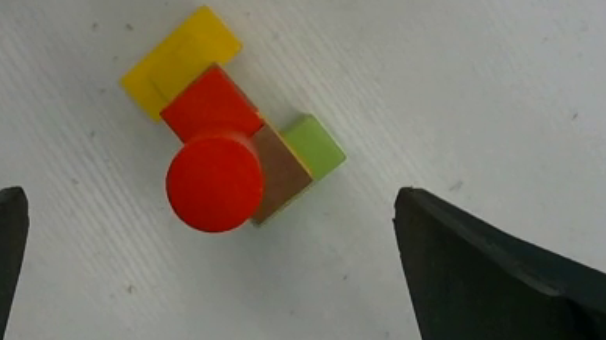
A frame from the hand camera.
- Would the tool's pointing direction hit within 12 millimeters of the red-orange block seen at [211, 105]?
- No
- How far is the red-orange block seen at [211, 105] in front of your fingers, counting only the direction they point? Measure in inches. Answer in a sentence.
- The remaining forward travel before the fingers are even with the red-orange block seen at [211, 105] is 1.9 inches.
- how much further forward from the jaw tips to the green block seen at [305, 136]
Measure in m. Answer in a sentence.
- The green block seen at [305, 136] lies ahead of the gripper tips, along the gripper axis, by 0.077 meters.
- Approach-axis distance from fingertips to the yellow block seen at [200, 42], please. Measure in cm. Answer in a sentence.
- Ignoring sideways offset, the yellow block seen at [200, 42] is ahead of the fingertips along the approach axis by 10.3 centimeters.
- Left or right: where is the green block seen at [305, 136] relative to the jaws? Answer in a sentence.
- In this image, the green block seen at [305, 136] sits on the gripper's right.
